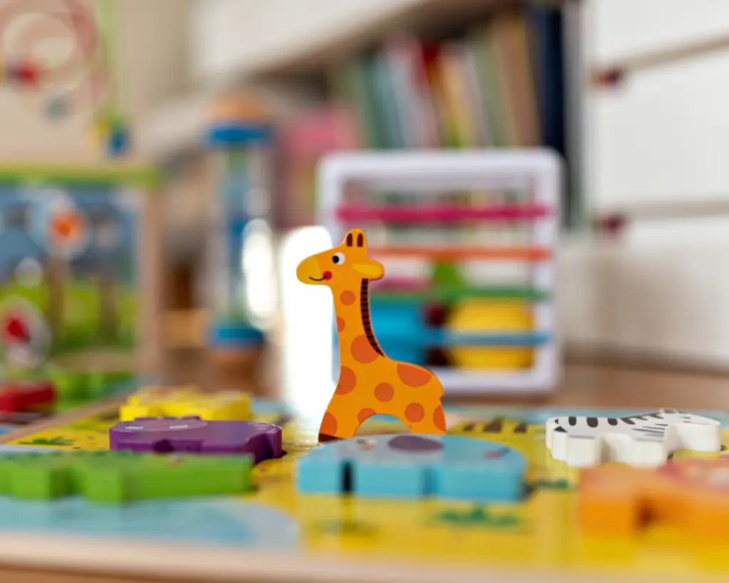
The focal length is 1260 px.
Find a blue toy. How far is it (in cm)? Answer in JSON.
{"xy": [414, 469], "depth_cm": 40.9}
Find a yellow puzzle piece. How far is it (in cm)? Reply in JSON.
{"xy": [187, 403], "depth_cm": 52.3}
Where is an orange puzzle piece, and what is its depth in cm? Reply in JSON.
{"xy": [364, 350], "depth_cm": 47.3}
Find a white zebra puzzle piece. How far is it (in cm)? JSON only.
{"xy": [630, 438], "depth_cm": 43.7}
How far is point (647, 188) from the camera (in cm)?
78.9
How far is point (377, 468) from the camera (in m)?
0.410
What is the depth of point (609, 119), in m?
0.823
